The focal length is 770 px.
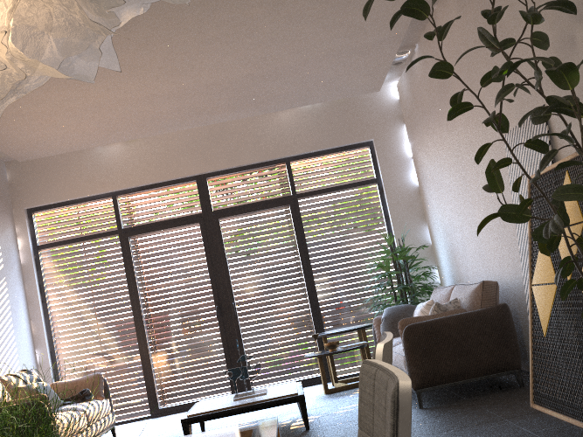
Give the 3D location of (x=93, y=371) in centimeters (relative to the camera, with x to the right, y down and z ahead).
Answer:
(-251, 193, 977)

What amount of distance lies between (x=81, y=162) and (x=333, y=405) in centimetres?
464

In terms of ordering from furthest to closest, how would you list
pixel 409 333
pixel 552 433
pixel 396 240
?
1. pixel 396 240
2. pixel 409 333
3. pixel 552 433

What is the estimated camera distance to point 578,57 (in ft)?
15.1

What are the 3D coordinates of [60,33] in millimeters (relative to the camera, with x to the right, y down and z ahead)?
(-524, -420, 1753)

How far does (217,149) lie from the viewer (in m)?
9.94

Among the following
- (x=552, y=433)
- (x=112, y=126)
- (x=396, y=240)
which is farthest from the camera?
(x=396, y=240)

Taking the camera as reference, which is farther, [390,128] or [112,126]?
[390,128]

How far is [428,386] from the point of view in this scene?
20.8ft

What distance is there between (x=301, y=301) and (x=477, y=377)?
3806 mm

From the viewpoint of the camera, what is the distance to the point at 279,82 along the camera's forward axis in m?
8.43

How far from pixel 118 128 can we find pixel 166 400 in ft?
11.3

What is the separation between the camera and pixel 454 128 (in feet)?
25.0

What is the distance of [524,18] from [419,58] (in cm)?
81

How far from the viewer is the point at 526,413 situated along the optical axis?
5258 mm

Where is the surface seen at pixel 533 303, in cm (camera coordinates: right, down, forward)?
(172, 61, 553)

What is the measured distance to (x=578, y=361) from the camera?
4640 mm

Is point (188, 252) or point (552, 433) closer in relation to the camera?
point (552, 433)

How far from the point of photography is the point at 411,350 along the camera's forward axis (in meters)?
6.35

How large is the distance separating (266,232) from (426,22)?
3.50 m

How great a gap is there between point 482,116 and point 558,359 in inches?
88.0

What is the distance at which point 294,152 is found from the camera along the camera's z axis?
9.94 meters

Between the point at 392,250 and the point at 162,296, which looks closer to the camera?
the point at 392,250
